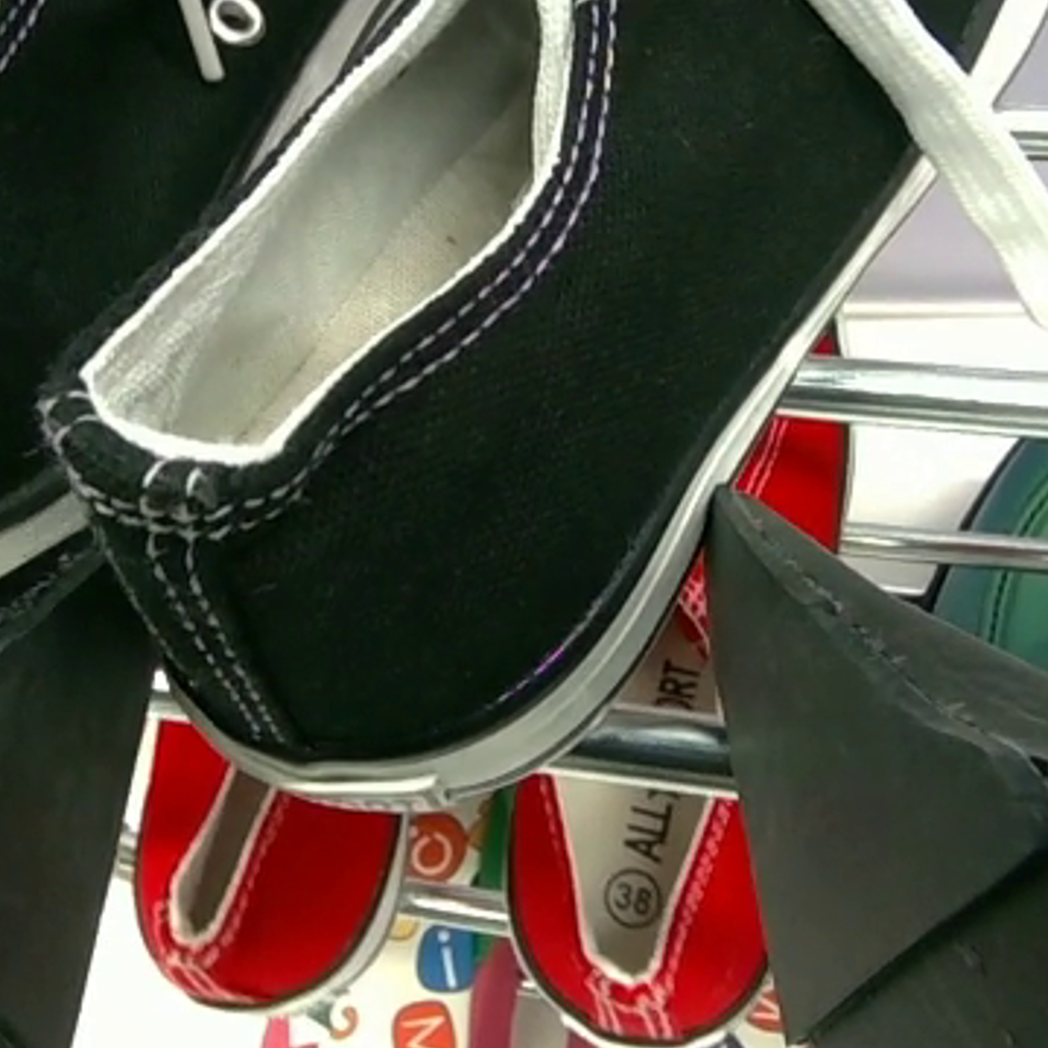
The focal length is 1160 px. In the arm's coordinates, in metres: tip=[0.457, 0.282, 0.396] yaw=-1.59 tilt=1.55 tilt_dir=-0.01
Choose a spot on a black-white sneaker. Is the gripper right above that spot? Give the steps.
Black-white sneaker: at (395, 445)
Where the gripper would land: (526, 828)
Offset right in the picture ≈ 0.002 m
Offset up in the picture ≈ -0.015 m, ignoring height (the point only appears above the landing spot because of the viewpoint)
Picture right, in the arm's axes = (cos(yaw), sin(yaw)) = (cos(-1.59), sin(-1.59)) = (-0.019, -1.000)
Picture up, in the arm's axes = (-sin(yaw), cos(yaw)) = (1.000, -0.019)
Move = offset right * picture right + offset up * picture up = 0.002 * (-0.019, -1.000) + (-0.015) * (1.000, -0.019) = (-0.015, -0.002) m
Goal = tip + move = (0.457, 0.282) + (-0.015, -0.002) = (0.442, 0.280) m
Length of the move = sqrt((-0.015)^2 + (-0.002)^2) = 0.015 m
Lined up (within 0.02 m)? 0.015 < 0.02, so yes
